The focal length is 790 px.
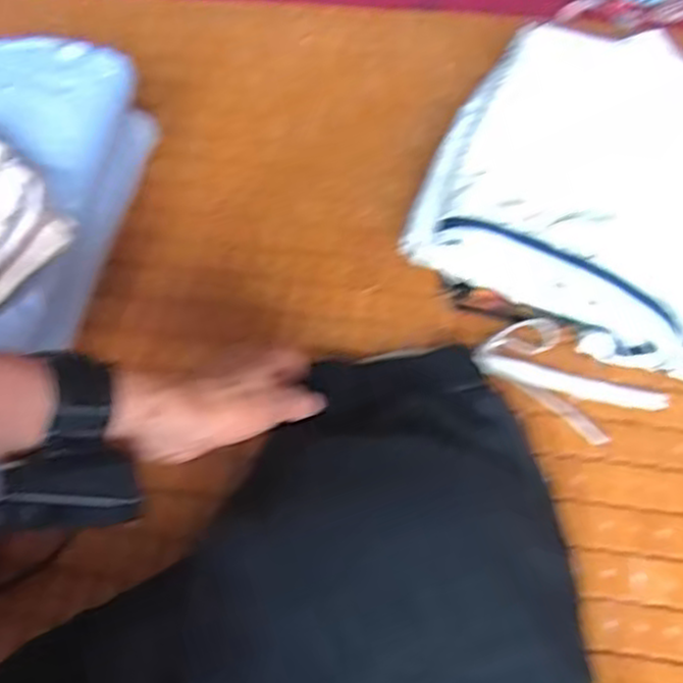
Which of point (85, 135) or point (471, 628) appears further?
point (85, 135)

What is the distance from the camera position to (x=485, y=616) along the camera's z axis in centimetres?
45.7

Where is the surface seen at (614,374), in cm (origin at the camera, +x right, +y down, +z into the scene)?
(22.7, 2.7, 65.5)

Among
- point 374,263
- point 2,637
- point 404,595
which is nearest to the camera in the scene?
point 404,595

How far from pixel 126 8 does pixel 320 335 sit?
1.636ft

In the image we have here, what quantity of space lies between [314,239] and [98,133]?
0.212 meters

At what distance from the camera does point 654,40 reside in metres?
0.719

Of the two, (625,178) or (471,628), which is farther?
(625,178)

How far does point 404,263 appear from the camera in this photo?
721mm

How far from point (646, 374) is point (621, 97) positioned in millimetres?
243

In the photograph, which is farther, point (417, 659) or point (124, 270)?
point (124, 270)

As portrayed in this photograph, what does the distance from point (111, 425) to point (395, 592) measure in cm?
18.4

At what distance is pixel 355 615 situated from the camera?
0.439 metres

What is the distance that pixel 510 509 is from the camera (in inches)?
20.02

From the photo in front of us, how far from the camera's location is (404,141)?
2.625ft

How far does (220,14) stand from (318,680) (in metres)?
0.760

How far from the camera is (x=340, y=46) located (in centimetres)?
88.0

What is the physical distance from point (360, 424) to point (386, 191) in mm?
311

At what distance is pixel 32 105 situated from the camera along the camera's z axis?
26.42 inches

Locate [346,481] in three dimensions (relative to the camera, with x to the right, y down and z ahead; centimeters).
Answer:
(0.3, 8.5, 48.5)

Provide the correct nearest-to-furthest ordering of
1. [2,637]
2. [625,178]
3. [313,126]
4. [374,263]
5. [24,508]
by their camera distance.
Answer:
[24,508] → [2,637] → [625,178] → [374,263] → [313,126]

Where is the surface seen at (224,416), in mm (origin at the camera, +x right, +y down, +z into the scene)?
(-70, 45, 475)

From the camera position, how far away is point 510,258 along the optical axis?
62.1 cm
